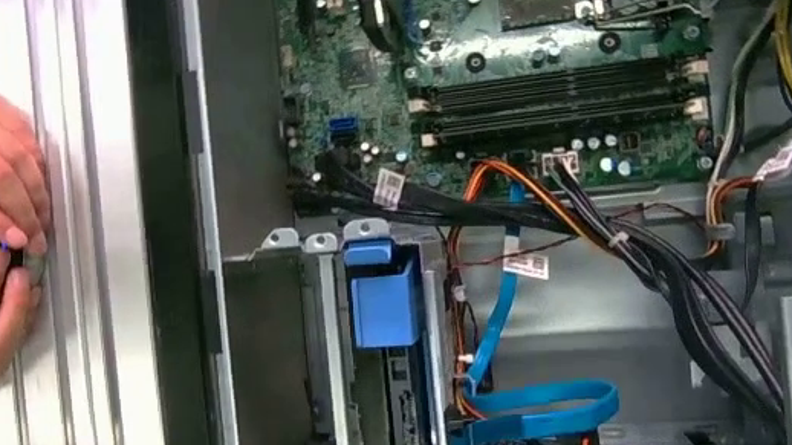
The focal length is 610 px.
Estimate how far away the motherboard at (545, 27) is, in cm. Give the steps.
True size: about 24.9 cm
Edges: (279, 27), (707, 27)
Apparent size = 707 - 279 = 428 px
Distance = focal length * true size / apparent size = 610 * 24.9 / 428 = 35.5 cm
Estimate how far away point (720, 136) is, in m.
0.328
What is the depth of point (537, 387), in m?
0.255
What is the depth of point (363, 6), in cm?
30.2
